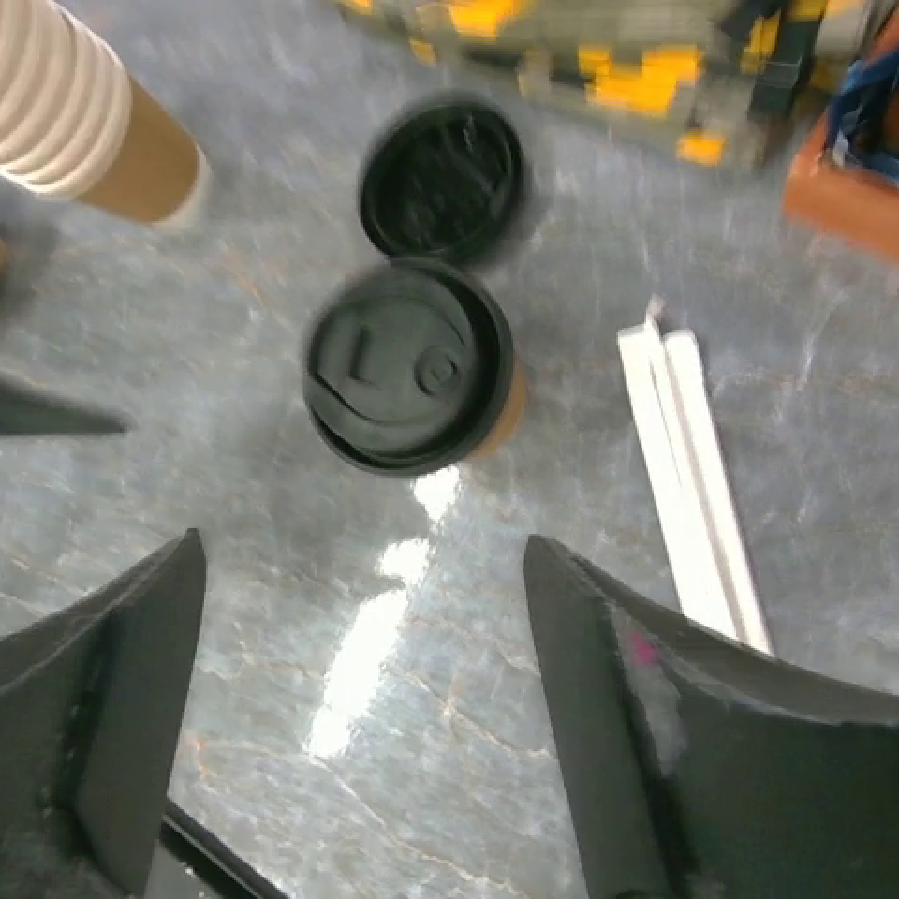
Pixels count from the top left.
Is the black lid at <411, 351> rightward of where the gripper currently is? yes
what's the forward distance to the black lid at <411, 351> from the fingertips along the gripper's pointing direction approx. 0.130 m
